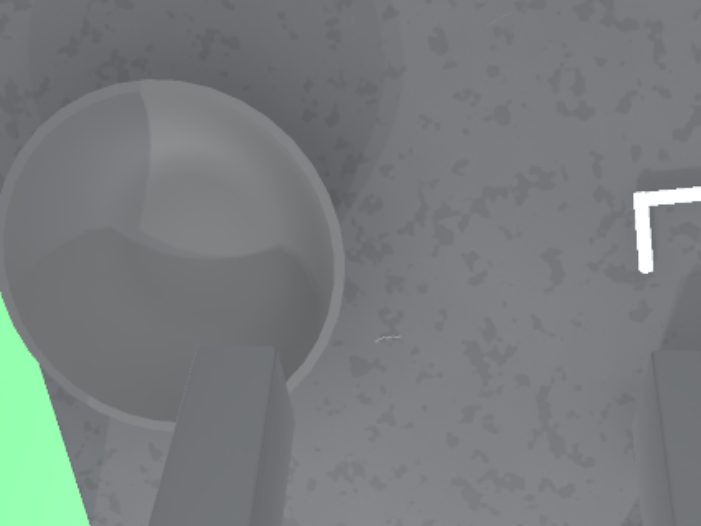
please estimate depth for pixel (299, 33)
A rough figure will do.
Roughly 31 cm.
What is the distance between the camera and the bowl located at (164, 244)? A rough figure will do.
Roughly 33 cm.
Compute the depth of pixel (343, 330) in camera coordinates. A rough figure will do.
Roughly 33 cm.
